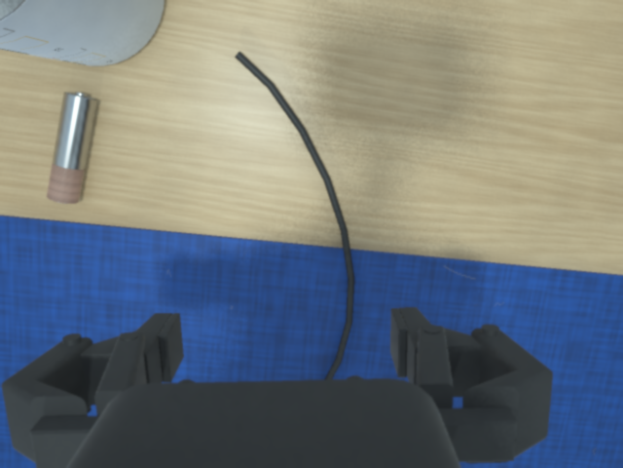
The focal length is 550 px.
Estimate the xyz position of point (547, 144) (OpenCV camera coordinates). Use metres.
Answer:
(0.116, -0.044, 0.270)

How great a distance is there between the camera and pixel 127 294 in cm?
27.9

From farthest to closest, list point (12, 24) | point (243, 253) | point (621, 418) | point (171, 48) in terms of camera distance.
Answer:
1. point (621, 418)
2. point (243, 253)
3. point (171, 48)
4. point (12, 24)

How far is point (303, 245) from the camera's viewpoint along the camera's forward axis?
10.87 inches

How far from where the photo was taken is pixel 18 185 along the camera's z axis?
10.56 inches

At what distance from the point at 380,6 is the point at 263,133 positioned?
7.9 cm

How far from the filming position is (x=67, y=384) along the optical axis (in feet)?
0.445

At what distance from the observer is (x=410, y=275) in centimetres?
28.1

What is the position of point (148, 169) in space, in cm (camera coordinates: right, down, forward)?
(-7.9, -3.2, 26.8)

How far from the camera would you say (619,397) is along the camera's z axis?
0.300 m

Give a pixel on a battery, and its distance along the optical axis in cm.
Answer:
(71, 147), 25.1 cm

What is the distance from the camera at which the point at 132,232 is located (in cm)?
27.2

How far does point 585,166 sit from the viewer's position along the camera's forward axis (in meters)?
0.273

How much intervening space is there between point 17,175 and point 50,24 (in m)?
0.128

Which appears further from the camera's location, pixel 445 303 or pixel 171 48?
pixel 445 303

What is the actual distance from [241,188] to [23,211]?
108 millimetres

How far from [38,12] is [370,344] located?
21.1 cm
